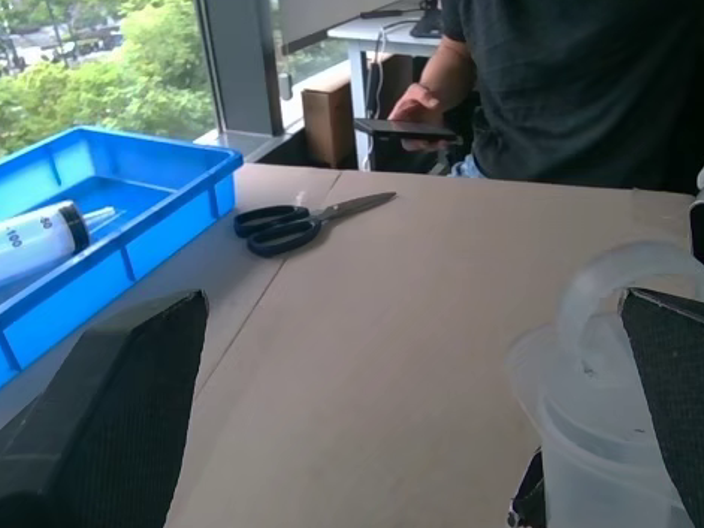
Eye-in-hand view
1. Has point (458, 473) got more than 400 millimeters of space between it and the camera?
No
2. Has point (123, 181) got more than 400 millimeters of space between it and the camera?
Yes
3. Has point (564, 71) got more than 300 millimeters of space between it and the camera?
Yes
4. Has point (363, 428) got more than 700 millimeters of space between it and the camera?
No
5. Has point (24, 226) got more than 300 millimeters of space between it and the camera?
Yes
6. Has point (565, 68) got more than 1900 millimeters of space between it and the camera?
No
